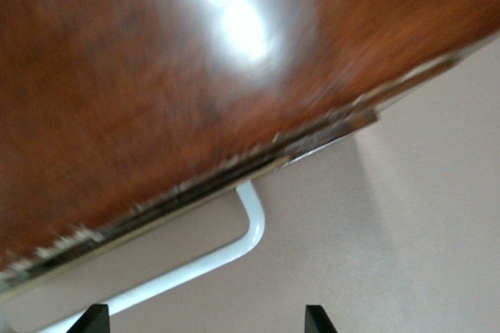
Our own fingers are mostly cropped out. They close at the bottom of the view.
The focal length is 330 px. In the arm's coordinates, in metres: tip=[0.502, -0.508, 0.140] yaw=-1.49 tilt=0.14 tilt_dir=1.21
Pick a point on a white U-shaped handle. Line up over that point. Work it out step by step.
White U-shaped handle: at (208, 266)
Going straight down, the gripper lands at: (237, 259)
Error right in the image ≈ -0.028 m
Error up in the image ≈ -0.008 m
Image right, in the arm's axes = (cos(yaw), sin(yaw)) = (cos(-1.49), sin(-1.49)) = (0.081, -0.997)
Image up, in the arm's axes = (-sin(yaw), cos(yaw)) = (0.997, 0.081)
Move = error right × image right + error up × image up = -0.028 × (0.081, -0.997) + (-0.008) × (0.997, 0.081) = (-0.010, 0.027) m
New position = tip + move = (0.502, -0.508) + (-0.010, 0.027) = (0.492, -0.481) m
Length of the move = √((-0.010)² + 0.027²) = 0.029 m
Lined up before the move (within 0.02 m)? 0.029 ≥ 0.02, so no
